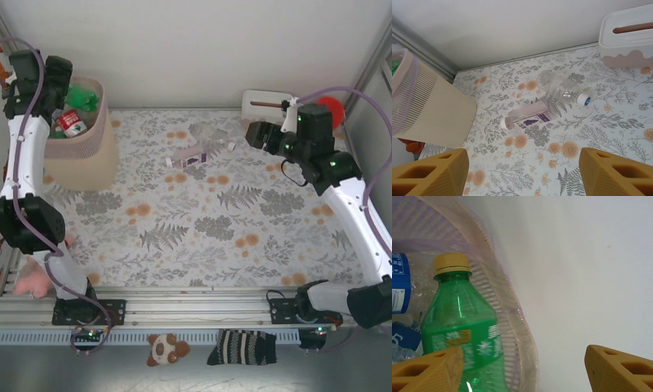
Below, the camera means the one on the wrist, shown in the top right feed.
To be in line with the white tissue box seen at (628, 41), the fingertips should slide 9.5 inches right.
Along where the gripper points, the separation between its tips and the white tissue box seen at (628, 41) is 12.4 inches.
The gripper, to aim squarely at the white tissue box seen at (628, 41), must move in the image up.
